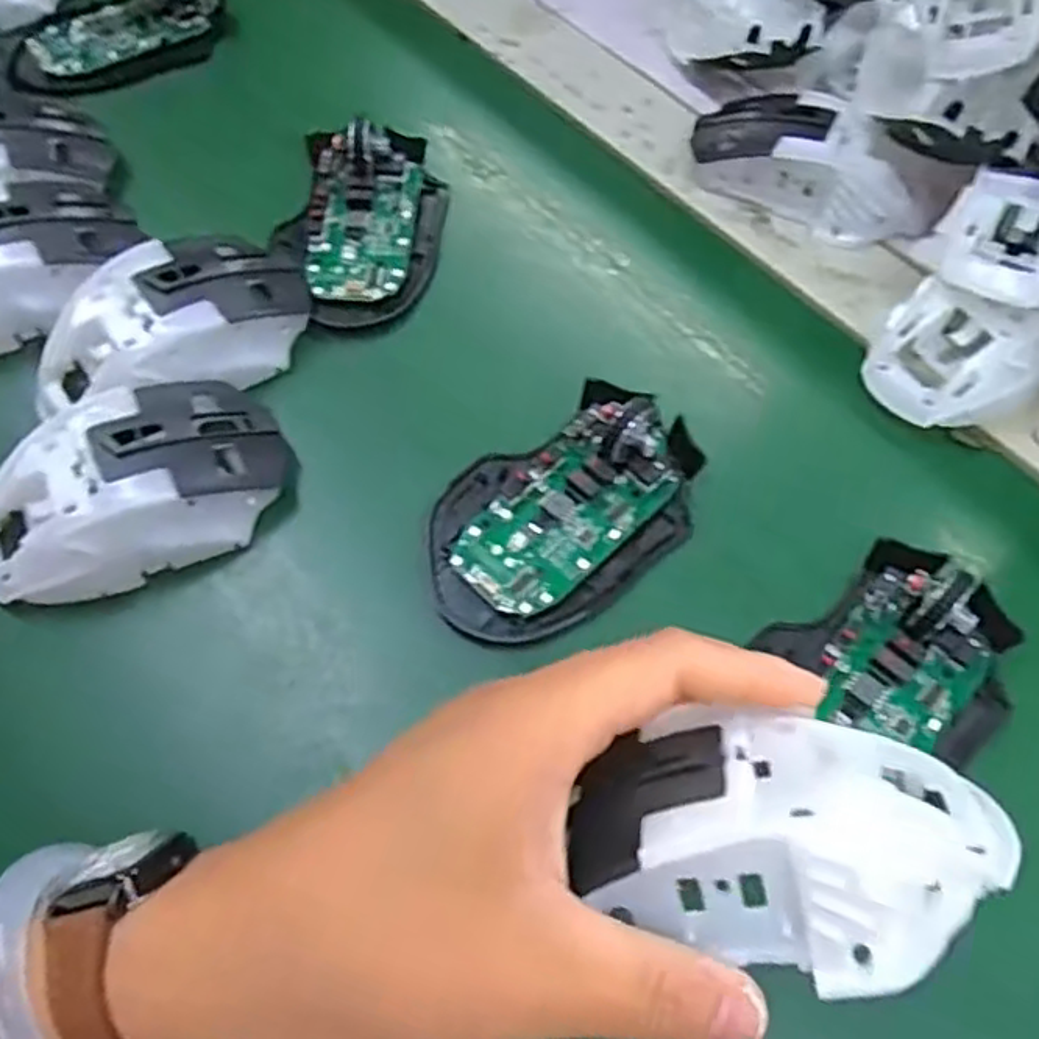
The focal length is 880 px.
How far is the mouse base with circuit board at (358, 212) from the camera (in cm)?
39.5
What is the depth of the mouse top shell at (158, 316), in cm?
35.1
